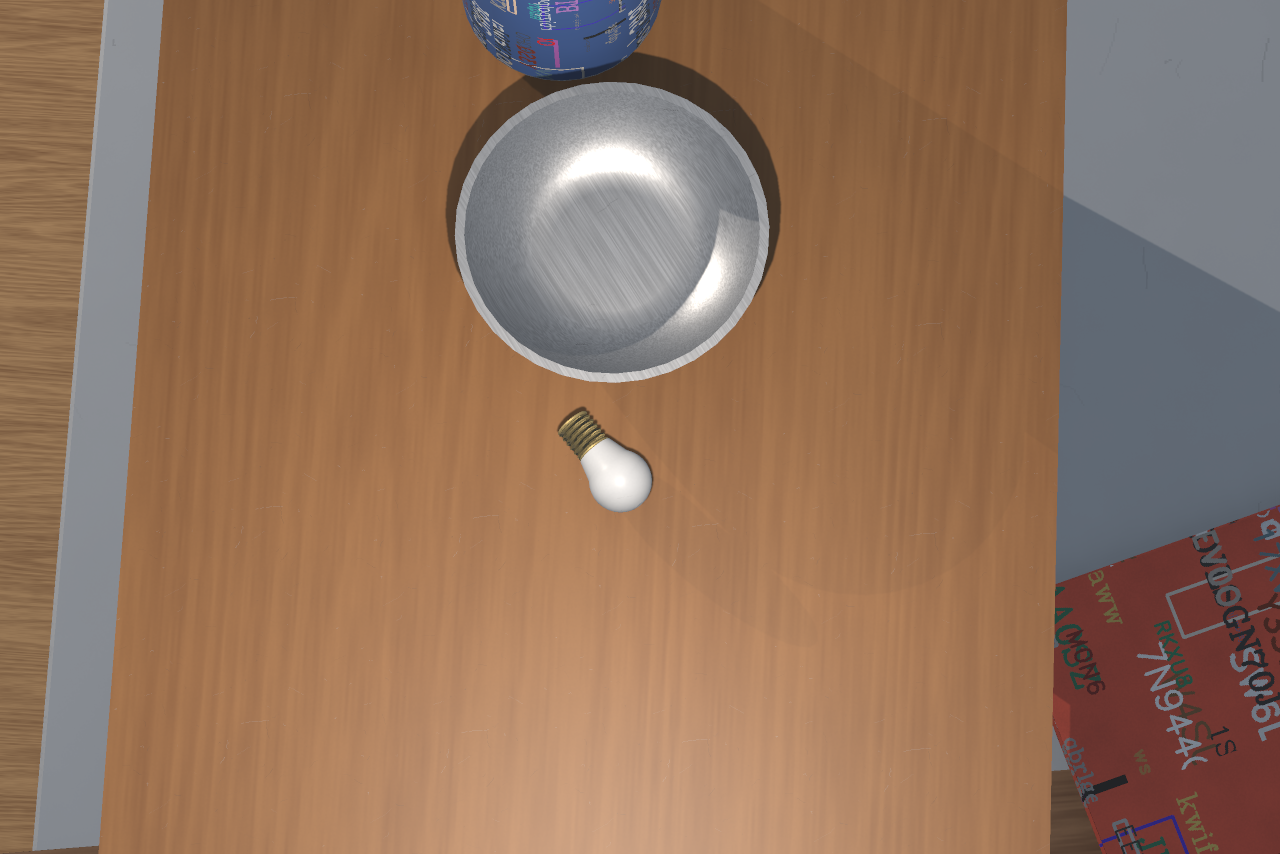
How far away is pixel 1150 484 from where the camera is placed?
1.78m

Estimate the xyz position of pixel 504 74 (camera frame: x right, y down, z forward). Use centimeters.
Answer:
(-4.4, -11.6, 140.6)

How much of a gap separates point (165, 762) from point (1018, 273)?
315 mm

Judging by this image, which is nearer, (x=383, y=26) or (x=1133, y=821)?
(x=383, y=26)

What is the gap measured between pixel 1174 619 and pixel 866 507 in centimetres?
41.8

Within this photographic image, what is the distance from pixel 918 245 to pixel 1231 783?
1.412 feet

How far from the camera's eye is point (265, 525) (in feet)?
4.49

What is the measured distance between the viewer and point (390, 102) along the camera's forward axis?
1.40m

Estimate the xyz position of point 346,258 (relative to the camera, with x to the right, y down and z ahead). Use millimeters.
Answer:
(-95, -55, 1390)

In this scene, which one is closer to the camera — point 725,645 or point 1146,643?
point 725,645

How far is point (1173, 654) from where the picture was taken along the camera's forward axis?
1.75 metres

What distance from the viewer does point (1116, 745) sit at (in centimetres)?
174.3

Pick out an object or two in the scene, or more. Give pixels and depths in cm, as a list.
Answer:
- bowl (612, 232): 138.8 cm

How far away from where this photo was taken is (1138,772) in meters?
1.74

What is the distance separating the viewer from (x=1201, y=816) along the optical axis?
1735 mm

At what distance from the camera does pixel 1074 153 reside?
1.82 m

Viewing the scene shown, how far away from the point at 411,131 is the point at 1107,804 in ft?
1.62
